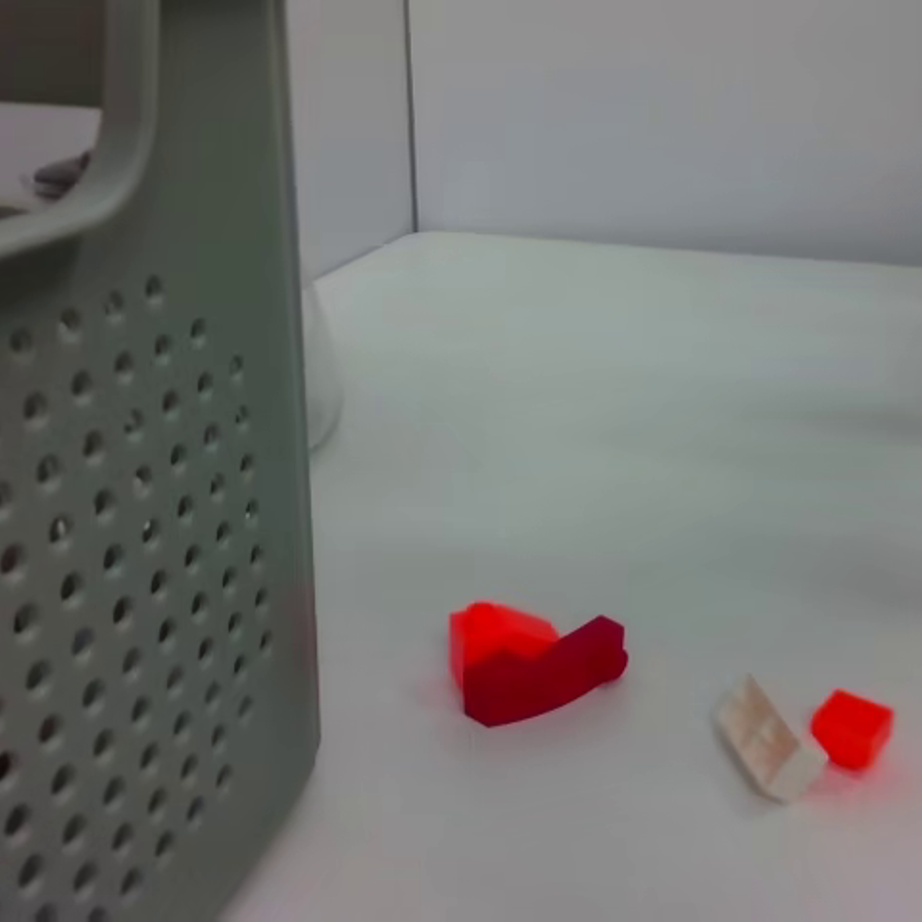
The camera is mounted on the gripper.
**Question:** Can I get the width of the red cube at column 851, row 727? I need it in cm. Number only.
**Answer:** 1.9

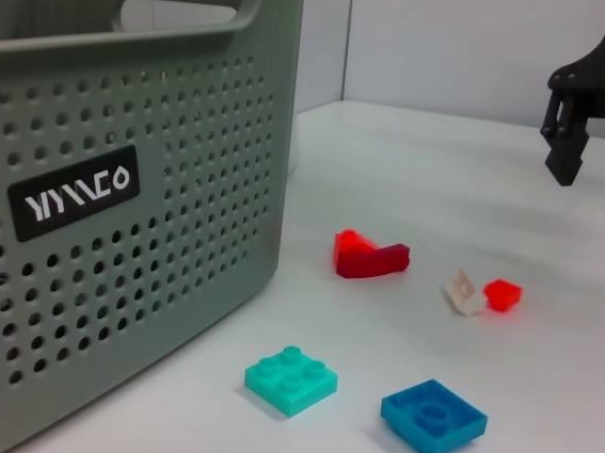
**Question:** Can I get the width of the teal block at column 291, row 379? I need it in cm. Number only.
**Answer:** 3.2

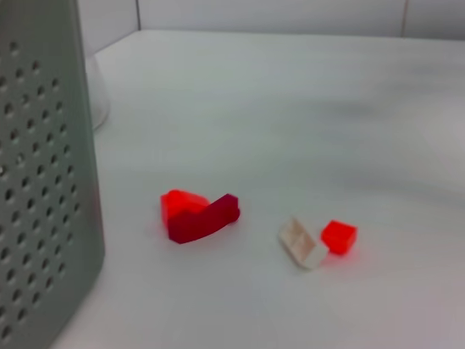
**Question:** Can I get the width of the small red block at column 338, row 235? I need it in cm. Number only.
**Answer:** 1.8

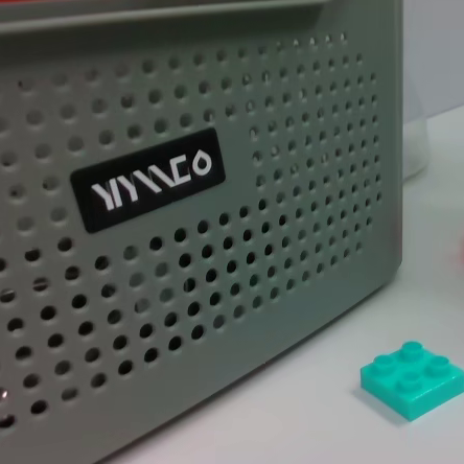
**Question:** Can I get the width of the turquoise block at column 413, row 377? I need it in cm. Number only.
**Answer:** 3.4

